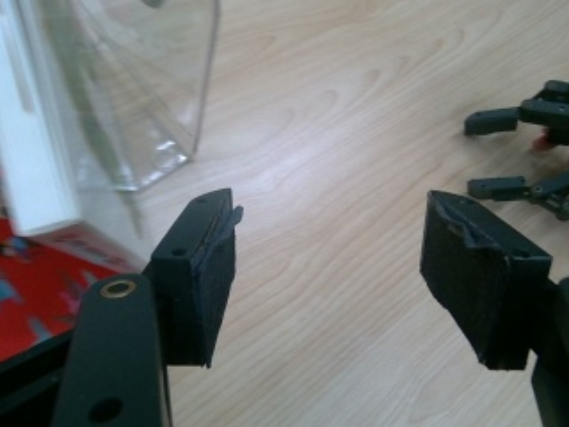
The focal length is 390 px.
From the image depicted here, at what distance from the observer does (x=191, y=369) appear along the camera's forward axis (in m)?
0.225

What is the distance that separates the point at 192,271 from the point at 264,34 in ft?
0.918

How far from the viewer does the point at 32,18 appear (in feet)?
0.398

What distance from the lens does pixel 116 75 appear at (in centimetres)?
26.4

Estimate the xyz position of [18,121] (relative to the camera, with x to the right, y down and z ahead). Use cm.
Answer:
(-7.5, -2.6, 11.0)

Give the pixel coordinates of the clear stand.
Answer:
[136, 88]

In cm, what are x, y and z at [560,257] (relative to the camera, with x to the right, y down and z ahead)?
(23.7, 3.7, 32.4)

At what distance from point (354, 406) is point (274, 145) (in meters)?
0.184

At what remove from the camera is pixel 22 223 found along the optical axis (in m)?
0.103

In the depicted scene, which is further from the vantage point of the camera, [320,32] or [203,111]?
[320,32]

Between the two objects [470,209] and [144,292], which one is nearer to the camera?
[144,292]

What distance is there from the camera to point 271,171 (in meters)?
0.274

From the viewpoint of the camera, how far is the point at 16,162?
107 millimetres

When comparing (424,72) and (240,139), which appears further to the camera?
(424,72)

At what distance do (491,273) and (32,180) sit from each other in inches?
4.54

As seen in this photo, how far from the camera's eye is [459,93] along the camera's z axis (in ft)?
1.134

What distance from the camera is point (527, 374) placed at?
0.282 meters

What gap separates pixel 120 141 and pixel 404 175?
0.686ft
